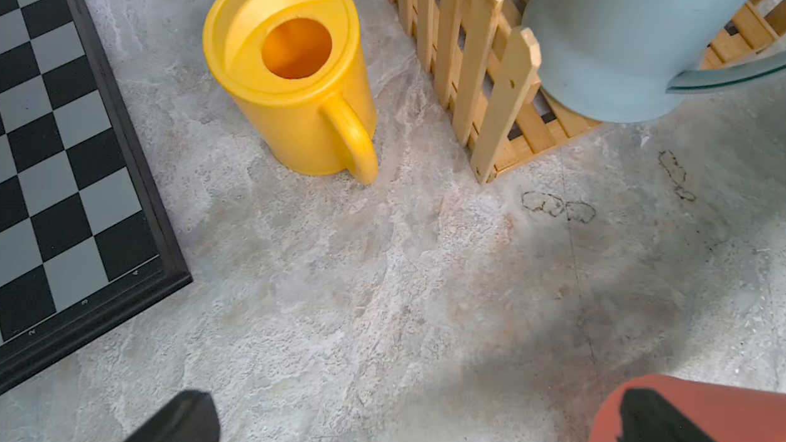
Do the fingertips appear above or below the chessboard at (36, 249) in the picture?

Below

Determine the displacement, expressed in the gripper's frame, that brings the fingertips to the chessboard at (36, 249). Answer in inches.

Left by 10.4 inches, down by 3.6 inches and forward by 7.0 inches

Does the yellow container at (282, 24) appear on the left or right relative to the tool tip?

Left

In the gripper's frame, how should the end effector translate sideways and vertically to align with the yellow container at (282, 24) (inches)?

Left by 3.2 inches and up by 1.8 inches

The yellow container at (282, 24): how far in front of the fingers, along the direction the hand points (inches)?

8.1 inches

